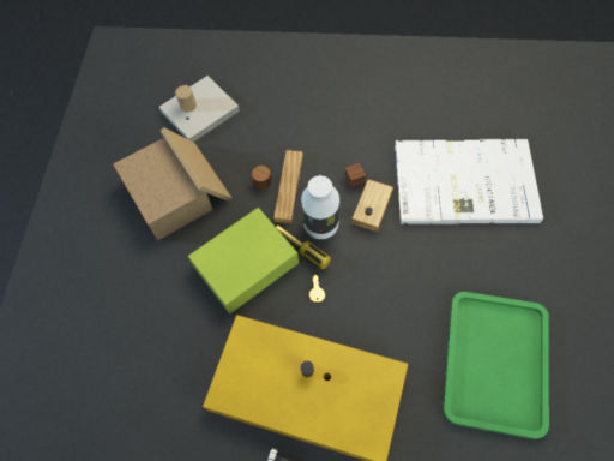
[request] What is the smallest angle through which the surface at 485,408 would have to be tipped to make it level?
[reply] Around 0°.
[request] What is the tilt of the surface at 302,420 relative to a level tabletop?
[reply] Around 0°.
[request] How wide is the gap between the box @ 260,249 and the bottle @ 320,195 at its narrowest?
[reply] Around 3.7 centimeters.
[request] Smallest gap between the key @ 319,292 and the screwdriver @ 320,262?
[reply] Around 1.0 centimeters.
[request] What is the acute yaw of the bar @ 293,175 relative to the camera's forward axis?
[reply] Around 12°.
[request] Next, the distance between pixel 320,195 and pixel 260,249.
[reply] Around 11.0 centimeters.
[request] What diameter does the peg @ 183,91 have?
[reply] Around 2.5 centimeters.
